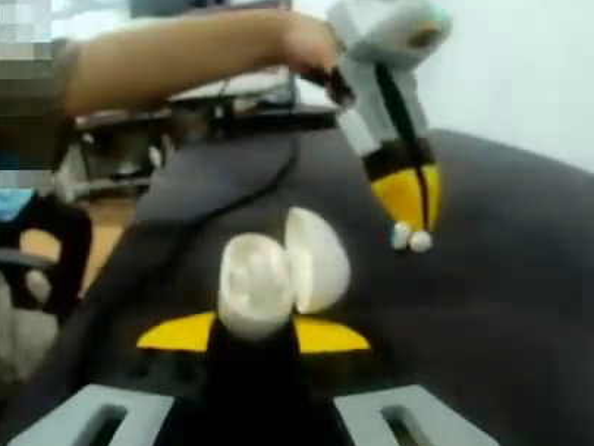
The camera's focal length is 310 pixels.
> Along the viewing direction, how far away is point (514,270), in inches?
The camera is 6.4 inches from point (514,270).
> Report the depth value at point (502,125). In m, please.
Its depth is about 0.581 meters.
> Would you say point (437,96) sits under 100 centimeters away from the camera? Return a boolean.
true
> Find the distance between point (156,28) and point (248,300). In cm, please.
Close to 22.2 centimeters.
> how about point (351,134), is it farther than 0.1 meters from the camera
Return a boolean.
true
